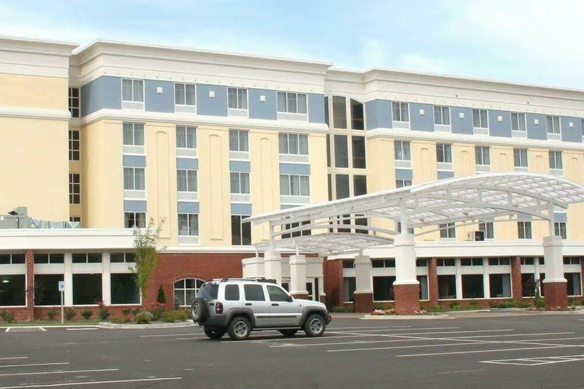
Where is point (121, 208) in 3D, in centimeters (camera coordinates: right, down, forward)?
(-1089, 92, 6108)

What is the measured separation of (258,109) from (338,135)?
7.90 metres

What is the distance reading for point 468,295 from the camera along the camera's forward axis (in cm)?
6982

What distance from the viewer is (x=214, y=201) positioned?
2525 inches

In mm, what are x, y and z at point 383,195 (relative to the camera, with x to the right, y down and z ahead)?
(4347, 34, 46972)

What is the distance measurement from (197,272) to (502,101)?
31893 millimetres

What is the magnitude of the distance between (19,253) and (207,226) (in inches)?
548

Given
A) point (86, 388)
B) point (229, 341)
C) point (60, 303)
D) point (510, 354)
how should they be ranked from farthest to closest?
point (60, 303), point (229, 341), point (510, 354), point (86, 388)

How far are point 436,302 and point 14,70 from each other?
32.2 m

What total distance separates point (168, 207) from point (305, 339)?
33806mm

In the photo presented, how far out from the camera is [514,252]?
7012 cm

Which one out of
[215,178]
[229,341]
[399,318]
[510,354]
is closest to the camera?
[510,354]

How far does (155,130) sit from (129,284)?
1131 cm

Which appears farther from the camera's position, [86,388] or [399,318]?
[399,318]

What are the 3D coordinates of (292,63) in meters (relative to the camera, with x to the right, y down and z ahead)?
(0.00, -9.19, 67.73)

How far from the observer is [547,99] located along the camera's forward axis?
3207 inches

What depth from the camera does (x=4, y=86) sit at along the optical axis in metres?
60.0

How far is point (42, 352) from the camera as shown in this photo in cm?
2653

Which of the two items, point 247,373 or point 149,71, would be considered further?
point 149,71

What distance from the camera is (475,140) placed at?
77.4m

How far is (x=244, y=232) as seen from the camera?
213 ft

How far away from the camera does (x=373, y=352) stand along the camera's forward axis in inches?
949

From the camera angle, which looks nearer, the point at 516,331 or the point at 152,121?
the point at 516,331
